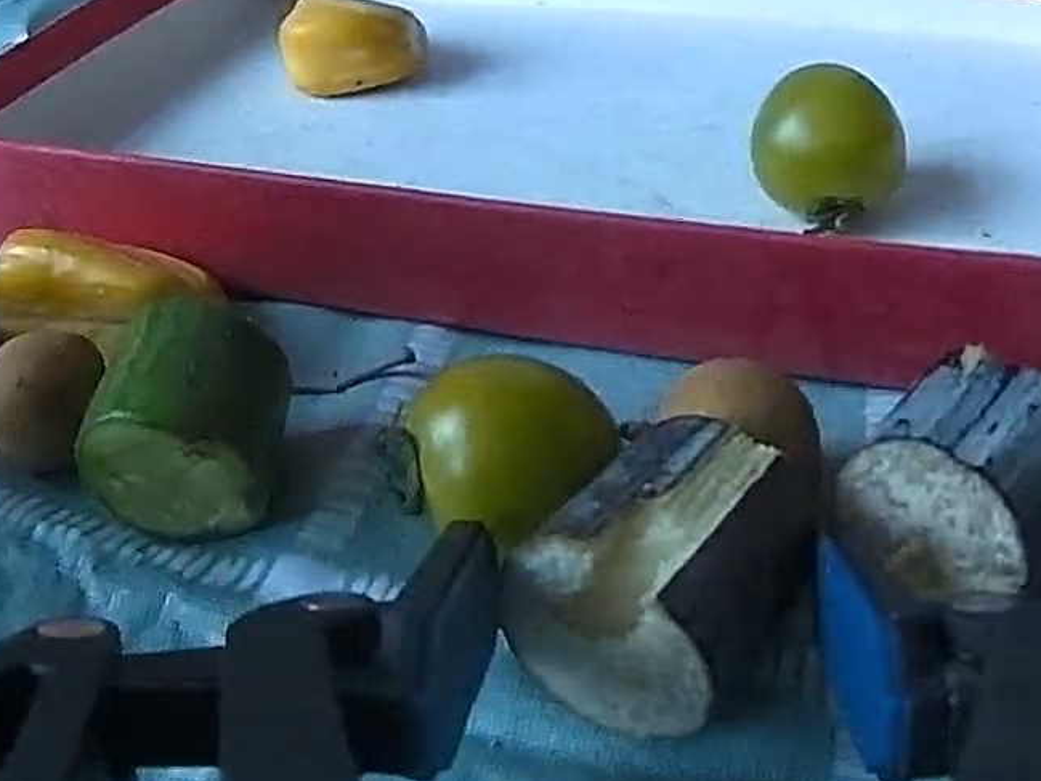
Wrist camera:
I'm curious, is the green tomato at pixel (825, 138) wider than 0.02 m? yes
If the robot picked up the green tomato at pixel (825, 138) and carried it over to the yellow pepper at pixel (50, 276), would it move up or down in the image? down
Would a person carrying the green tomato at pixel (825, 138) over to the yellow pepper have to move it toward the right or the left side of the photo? left
